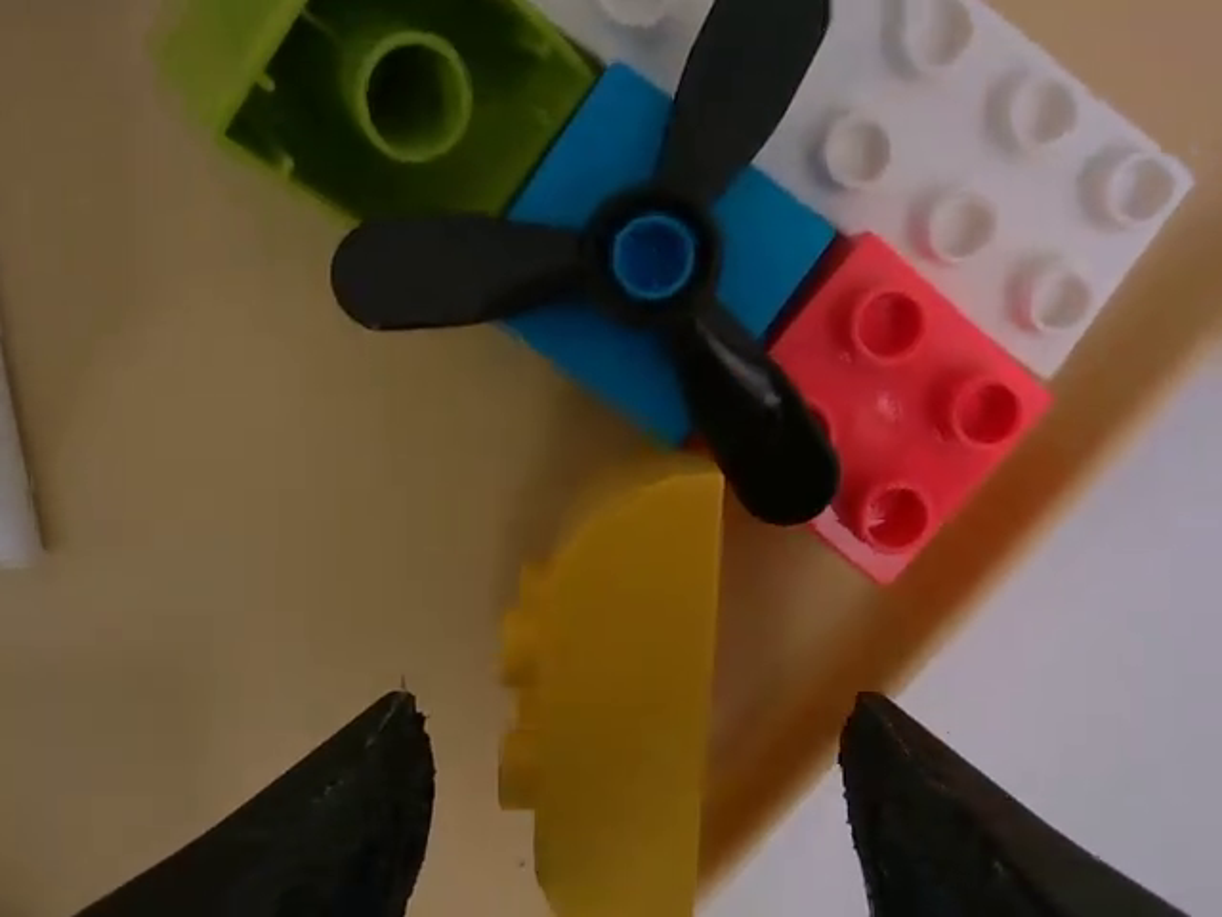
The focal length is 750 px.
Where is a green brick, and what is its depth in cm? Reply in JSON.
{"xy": [411, 96], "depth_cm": 8.6}
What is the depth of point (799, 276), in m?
0.088
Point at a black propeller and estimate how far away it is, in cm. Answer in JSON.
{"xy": [653, 258], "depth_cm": 8.1}
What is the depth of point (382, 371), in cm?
10.7
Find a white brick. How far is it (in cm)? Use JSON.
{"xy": [955, 144], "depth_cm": 9.4}
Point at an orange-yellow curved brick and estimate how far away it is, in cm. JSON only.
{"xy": [631, 707], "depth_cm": 8.5}
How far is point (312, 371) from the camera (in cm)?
10.7
